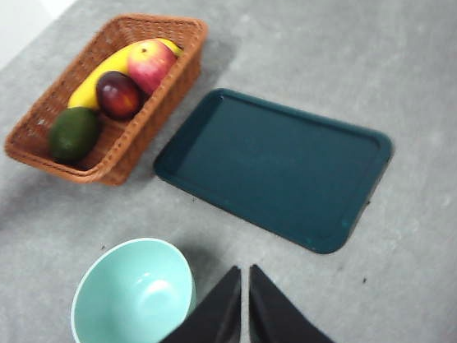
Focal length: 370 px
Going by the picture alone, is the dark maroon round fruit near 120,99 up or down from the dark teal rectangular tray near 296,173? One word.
up
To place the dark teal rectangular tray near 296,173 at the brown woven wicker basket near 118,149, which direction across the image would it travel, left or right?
left
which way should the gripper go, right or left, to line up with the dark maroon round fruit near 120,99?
left
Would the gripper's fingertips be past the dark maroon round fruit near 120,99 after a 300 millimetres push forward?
no
